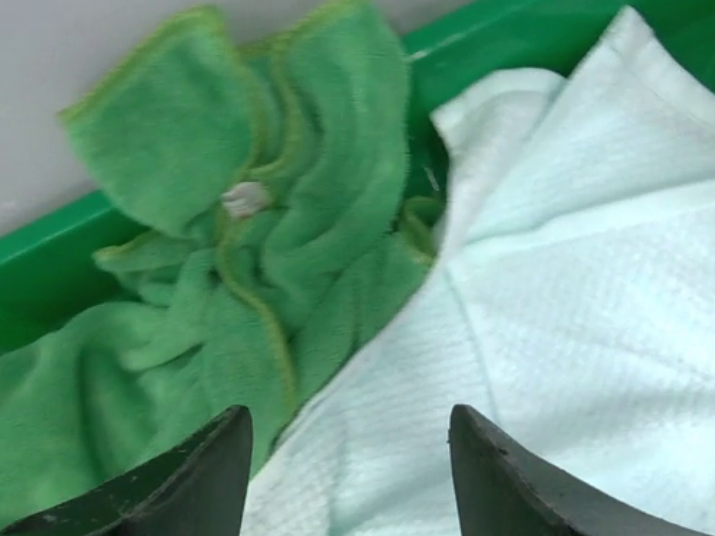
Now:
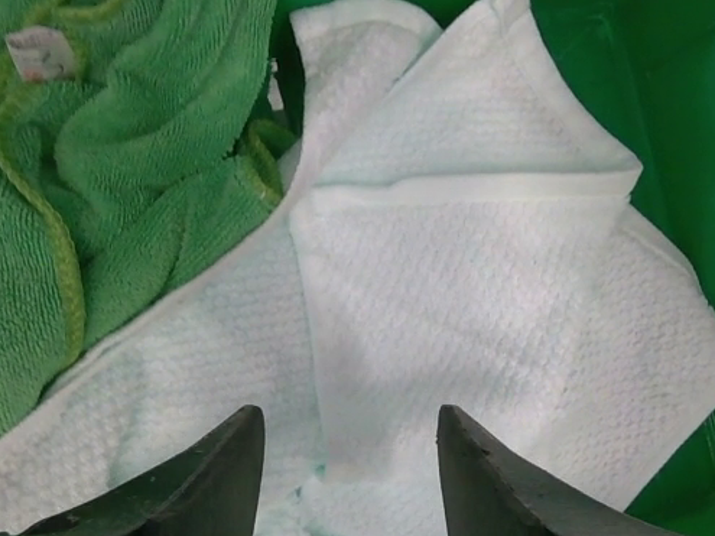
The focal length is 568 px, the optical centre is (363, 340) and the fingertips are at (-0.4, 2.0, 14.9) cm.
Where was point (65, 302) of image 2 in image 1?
[279, 372]
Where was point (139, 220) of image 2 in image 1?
[325, 299]
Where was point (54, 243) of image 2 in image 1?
[266, 328]
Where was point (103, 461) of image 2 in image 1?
[323, 497]
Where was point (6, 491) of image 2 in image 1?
[256, 527]
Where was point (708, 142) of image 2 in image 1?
out of view
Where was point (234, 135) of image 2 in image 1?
[390, 217]
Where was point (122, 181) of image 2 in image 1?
[310, 272]
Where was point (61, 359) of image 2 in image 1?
[281, 417]
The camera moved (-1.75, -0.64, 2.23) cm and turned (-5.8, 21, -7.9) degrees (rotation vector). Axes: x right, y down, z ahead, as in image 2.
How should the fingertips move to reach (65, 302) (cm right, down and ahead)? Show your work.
Match in image 1: (279, 372)
Lens distortion: small, but the shift is too small to rely on once the turn is undone
Depth by eye ≈ 15.2 cm
Right of the camera = (x - centre x) × depth / focal length = (65 - 363) × 15.2 / 568 = -8.0 cm
Down from the camera = (y - centre y) × depth / focal length = (302 - 340) × 15.2 / 568 = -1.0 cm
From the fingertips = (right, down, depth) - fingertips = (-8.0, -1.0, 15.2) - (-0.4, 2.0, 14.9) = (-7.6, -3.0, 0.3) cm
If I closed now, would that point be between the fingertips? no
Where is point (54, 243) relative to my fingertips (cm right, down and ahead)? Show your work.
Match in image 1: (266, 328)
Lens distortion: small, but the shift is too small to rely on once the turn is undone
Depth by eye ≈ 15.0 cm
Right of the camera = (x - centre x) × depth / focal length = (54 - 363) × 15.0 / 568 = -8.2 cm
Down from the camera = (y - centre y) × depth / focal length = (243 - 340) × 15.0 / 568 = -2.6 cm
From the fingertips = (right, down, depth) - fingertips = (-8.2, -2.6, 15.0) - (-0.4, 2.0, 14.9) = (-7.8, -4.6, 0.1) cm
If I closed now, would that point be between the fingertips? no
